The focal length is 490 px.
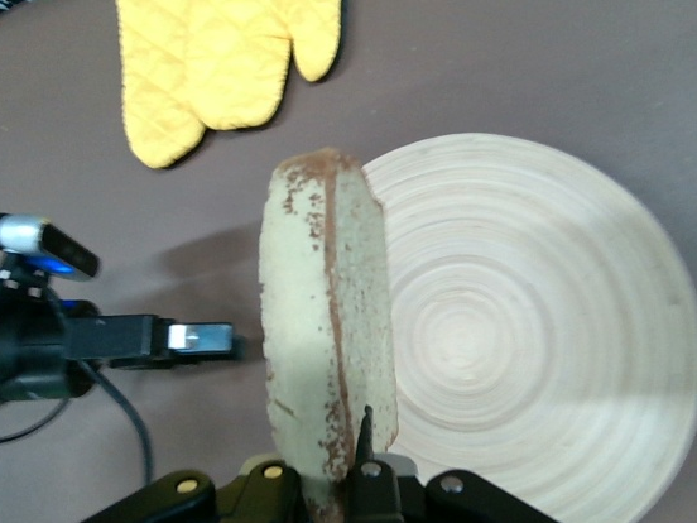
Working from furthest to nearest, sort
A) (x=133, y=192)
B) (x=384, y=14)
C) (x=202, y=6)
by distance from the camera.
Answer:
1. (x=133, y=192)
2. (x=202, y=6)
3. (x=384, y=14)

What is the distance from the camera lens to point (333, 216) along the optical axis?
119 millimetres

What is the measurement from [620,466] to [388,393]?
23.0 centimetres

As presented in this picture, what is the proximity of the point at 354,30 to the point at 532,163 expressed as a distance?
21.1 centimetres

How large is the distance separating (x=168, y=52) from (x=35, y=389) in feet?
1.116

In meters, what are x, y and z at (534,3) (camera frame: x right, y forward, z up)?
(0.148, 0.377, 0.205)

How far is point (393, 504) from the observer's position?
102 millimetres

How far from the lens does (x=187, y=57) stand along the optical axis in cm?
47.7

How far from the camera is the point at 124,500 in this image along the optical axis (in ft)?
0.355

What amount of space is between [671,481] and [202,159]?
18.58 inches

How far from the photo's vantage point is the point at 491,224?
35.9 cm

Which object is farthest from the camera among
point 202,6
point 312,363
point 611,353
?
point 202,6

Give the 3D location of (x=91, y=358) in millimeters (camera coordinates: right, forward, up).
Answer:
(-163, 315, -61)

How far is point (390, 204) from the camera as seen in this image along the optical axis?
379 millimetres

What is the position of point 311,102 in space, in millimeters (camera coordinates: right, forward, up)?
(-34, 447, 145)

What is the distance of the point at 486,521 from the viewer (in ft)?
0.315

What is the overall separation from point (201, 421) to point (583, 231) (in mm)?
372

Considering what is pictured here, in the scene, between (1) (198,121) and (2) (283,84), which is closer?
(2) (283,84)

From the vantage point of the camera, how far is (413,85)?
1.347ft

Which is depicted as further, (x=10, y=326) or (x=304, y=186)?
(x=10, y=326)

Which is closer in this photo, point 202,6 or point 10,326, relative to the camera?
point 10,326

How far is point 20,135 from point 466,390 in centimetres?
59.1

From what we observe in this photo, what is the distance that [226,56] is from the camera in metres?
0.459
